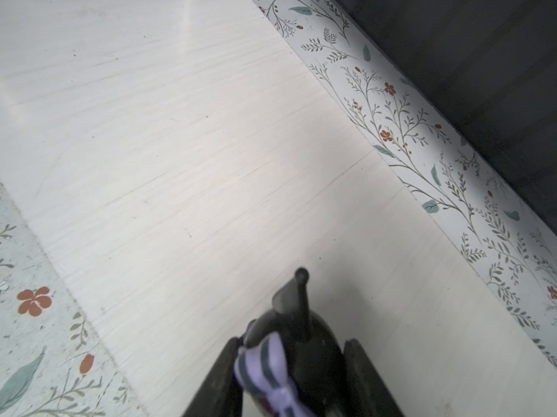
### Depth of the point at 277,125 from the viewer?
That's 7.2 inches.

### I'd like the distance from the camera to the point at 228,395.
2.9 inches from the camera.

### How far into the scene is the point at 14,157, counting from the camera?
5.3 inches, roughly.

### Quick check: how far is the point at 266,131 from the point at 303,363?
Roughly 5.4 inches in a straight line.

### What's the distance from my viewpoint to the point at 303,363?
About 3.1 inches from the camera.

### How far is the point at 277,125 located from the point at 14,157?
About 5.4 inches.

### 10 inches — is the point at 176,325 closer than that to the camera?
Yes.

### What is the distance between the camera and the point at 159,31?
Depth: 7.2 inches.

